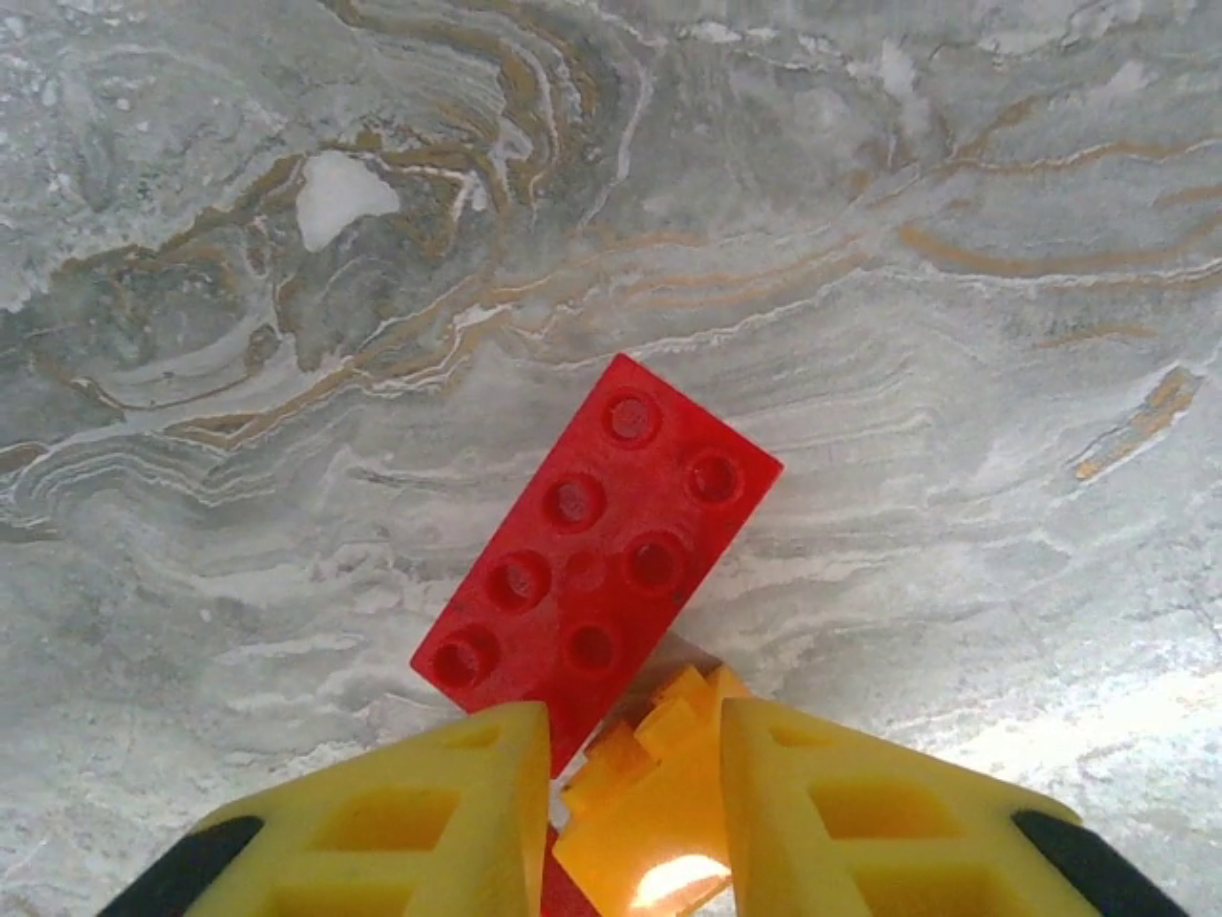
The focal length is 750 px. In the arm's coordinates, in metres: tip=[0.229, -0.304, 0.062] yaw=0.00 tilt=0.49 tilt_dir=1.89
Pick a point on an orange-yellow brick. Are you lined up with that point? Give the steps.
Orange-yellow brick: pixel (642, 849)
Spot straight below the gripper: (660, 677)
Gap right in the image ≈ -0.002 m
Gap up in the image ≈ -0.025 m
Image right, in the arm's axes = (cos(yaw), sin(yaw)) = (cos(0.00), sin(0.00)) = (1.000, 0.000)
Image up, in the arm's axes = (-sin(yaw), cos(yaw)) = (0.000, 1.000)
Move = gap right × image right + gap up × image up = -0.002 × (1.000, 0.000) + (-0.025) × (0.000, 1.000) = (-0.002, -0.025) m
Goal = tip + move = (0.229, -0.304) + (-0.002, -0.025) = (0.227, -0.329) m
Distance to move = √((-0.002)² + (-0.025)²) = 0.025 m
Lined up (within 0.02 m)? 0.025 ≥ 0.02, so no
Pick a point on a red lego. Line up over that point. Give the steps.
Red lego: pixel (646, 488)
Spot straight below the gripper: (660, 677)
Gap right in the image ≈ -0.001 m
Gap up in the image ≈ 0.031 m
Image right, in the arm's axes = (cos(yaw), sin(yaw)) = (cos(0.00), sin(0.00)) = (1.000, 0.000)
Image up, in the arm's axes = (-sin(yaw), cos(yaw)) = (0.000, 1.000)
Move = gap right × image right + gap up × image up = -0.001 × (1.000, 0.000) + 0.031 × (0.000, 1.000) = (-0.001, 0.031) m
Goal = tip + move = (0.229, -0.304) + (-0.001, 0.031) = (0.228, -0.273) m
Distance to move = √((-0.001)² + 0.031²) = 0.031 m
Lined up before the move (within 0.02 m)? 0.031 ≥ 0.02, so no
